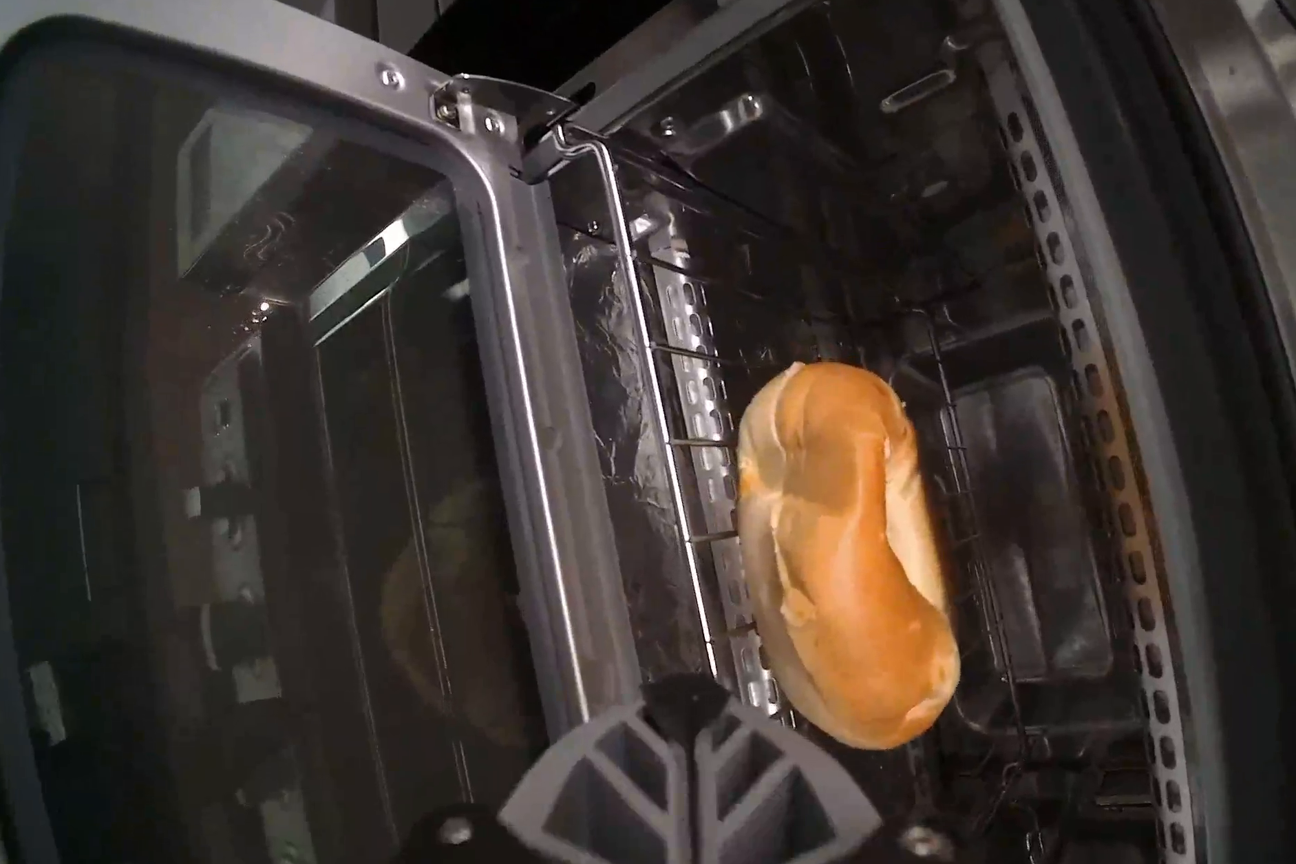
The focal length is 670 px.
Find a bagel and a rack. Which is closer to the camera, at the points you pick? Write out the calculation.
Bagel: pixel (849, 551), depth: about 15.4 cm
Rack: pixel (698, 455), depth: about 27.8 cm
Compare the depths: 15.4 < 27.8
Answer: bagel
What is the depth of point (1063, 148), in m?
0.13
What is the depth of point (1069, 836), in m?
0.37
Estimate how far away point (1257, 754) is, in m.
0.11
